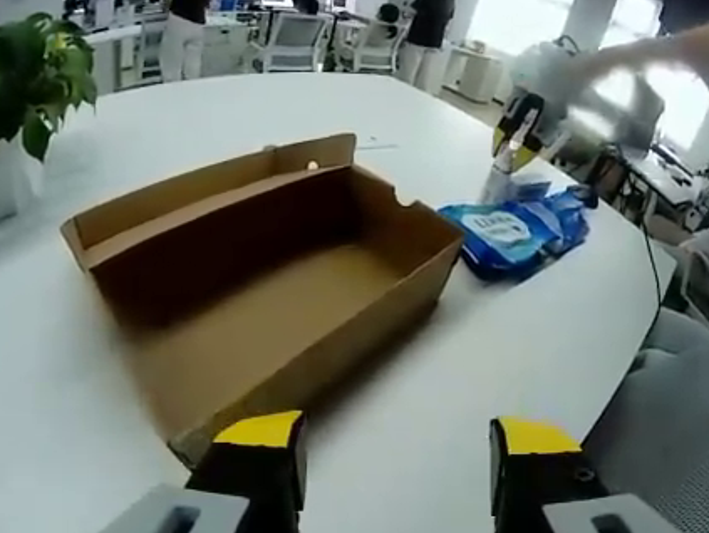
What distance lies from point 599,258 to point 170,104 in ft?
3.17

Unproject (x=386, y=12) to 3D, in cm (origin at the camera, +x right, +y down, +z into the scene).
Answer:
(19.8, -211.3, 238.1)

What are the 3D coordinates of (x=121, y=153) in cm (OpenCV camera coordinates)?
(-42.4, -19.3, 50.7)

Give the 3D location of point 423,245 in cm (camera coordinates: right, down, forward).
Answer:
(7.0, -2.1, 35.5)

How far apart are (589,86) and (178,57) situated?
2729 millimetres

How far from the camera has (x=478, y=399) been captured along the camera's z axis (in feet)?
0.94

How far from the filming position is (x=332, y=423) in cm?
25.7

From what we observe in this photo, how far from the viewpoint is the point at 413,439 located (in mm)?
254

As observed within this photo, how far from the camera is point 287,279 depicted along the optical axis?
35.9 centimetres

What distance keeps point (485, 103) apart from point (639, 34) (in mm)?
2404

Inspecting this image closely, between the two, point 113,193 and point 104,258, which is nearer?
point 104,258

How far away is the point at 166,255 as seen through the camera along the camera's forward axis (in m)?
0.27

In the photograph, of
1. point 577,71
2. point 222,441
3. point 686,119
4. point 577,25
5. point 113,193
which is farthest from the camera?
point 577,25

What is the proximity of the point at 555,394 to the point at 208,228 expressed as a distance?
36.5 centimetres

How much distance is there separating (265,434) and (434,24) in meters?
3.54

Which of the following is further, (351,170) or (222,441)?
(351,170)

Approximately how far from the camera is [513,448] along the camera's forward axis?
3.02 inches

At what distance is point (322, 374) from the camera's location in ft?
0.82

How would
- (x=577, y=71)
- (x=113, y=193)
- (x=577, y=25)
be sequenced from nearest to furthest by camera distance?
(x=577, y=71)
(x=113, y=193)
(x=577, y=25)

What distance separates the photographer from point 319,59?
8.648 ft

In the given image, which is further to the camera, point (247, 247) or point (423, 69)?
point (423, 69)

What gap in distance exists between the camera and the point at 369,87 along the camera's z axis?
1002 millimetres

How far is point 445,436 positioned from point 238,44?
3.15 meters
